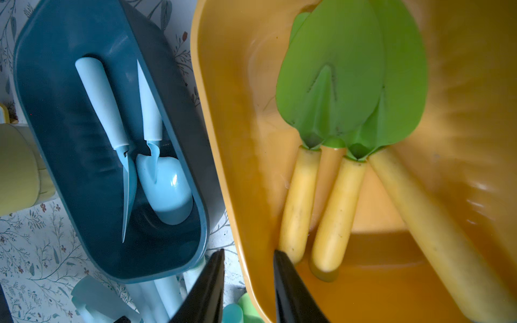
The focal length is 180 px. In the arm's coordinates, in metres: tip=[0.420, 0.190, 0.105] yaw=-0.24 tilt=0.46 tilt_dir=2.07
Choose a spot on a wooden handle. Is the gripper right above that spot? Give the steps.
Wooden handle: at (447, 246)
Going straight down, the gripper lands at: (280, 202)
Gap right in the picture ~ 0.106 m
Gap up in the picture ~ 0.001 m
Picture right, in the arm's axes = (cos(yaw), sin(yaw)) = (cos(-0.24), sin(-0.24)) = (0.971, -0.238)
Picture up, in the arm's axes = (-sin(yaw), cos(yaw)) = (0.238, 0.971)
Move = gap right * picture right + gap up * picture up = 0.106 * (0.971, -0.238) + 0.001 * (0.238, 0.971) = (0.103, -0.024) m
Goal = tip + move = (0.420, 0.190) + (0.103, -0.024) = (0.523, 0.166) m
Length of the move = sqrt(0.103**2 + (-0.024)**2) = 0.106 m
Lined up (within 0.02 m)? 0.106 >= 0.02, so no
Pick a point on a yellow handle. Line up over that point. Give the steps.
Yellow handle: at (297, 209)
Going straight down, the gripper lands at: (280, 202)
Gap right in the picture ~ 0.018 m
Gap up in the picture ~ 0.006 m (measured in the arm's xy plane; from this camera angle, the point appears below the landing spot)
Picture right, in the arm's axes = (cos(yaw), sin(yaw)) = (cos(-0.24), sin(-0.24)) = (0.971, -0.238)
Picture up, in the arm's axes = (-sin(yaw), cos(yaw)) = (0.238, 0.971)
Move = gap right * picture right + gap up * picture up = 0.018 * (0.971, -0.238) + 0.006 * (0.238, 0.971) = (0.019, 0.002) m
Goal = tip + move = (0.420, 0.190) + (0.019, 0.002) = (0.439, 0.192) m
Length of the move = sqrt(0.019**2 + 0.002**2) = 0.019 m
Lined up before the move (within 0.02 m)? 0.019 < 0.02, so yes
